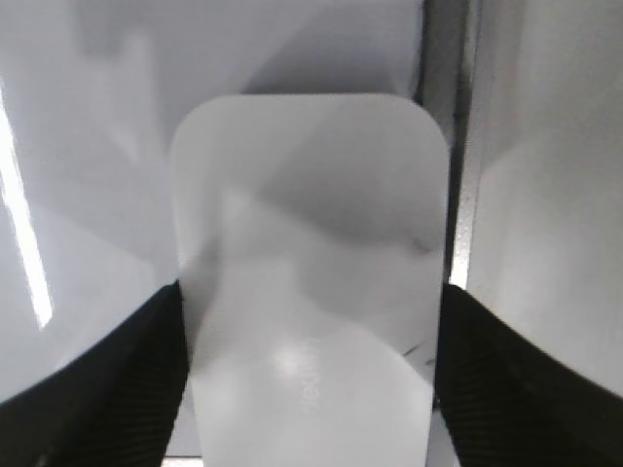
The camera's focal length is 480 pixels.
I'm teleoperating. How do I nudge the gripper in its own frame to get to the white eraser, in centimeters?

right by 0.1 cm / up by 2.4 cm / back by 0.7 cm

